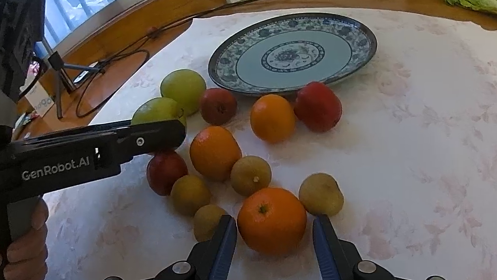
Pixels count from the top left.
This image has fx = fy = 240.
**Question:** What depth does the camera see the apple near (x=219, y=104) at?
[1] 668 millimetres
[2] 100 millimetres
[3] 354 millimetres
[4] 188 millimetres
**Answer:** 4

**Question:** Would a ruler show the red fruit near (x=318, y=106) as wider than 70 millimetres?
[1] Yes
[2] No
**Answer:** 2

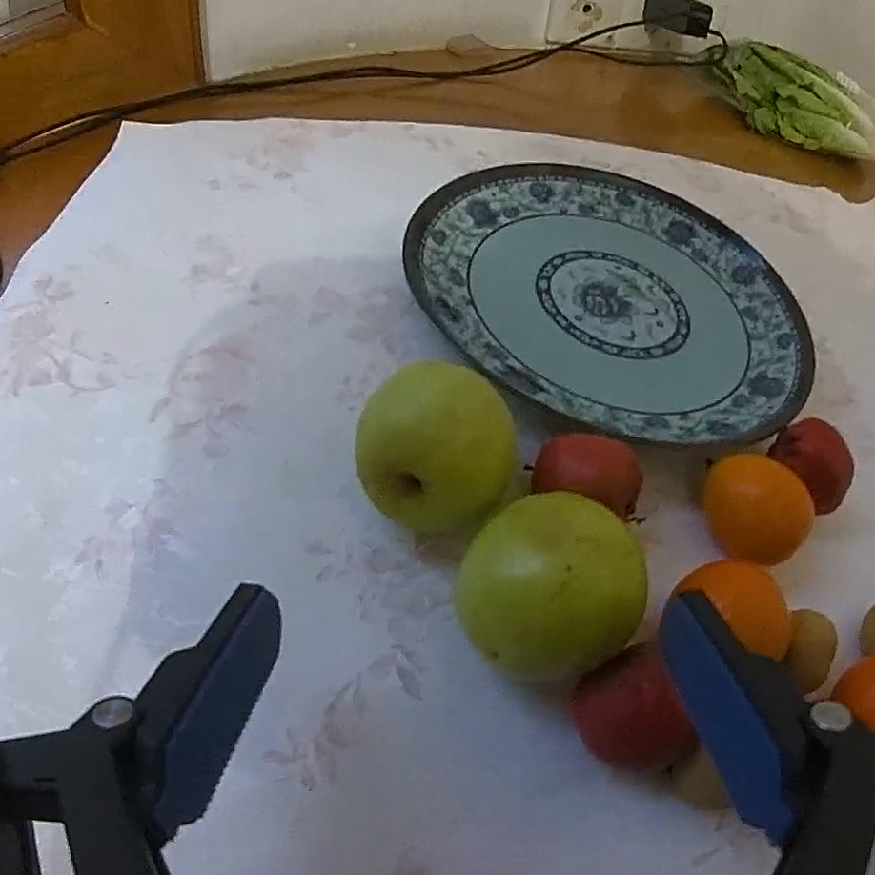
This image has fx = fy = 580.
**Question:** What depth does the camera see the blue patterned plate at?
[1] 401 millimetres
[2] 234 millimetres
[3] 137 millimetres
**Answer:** 2

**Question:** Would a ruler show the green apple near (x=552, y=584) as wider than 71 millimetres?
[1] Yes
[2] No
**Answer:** 2

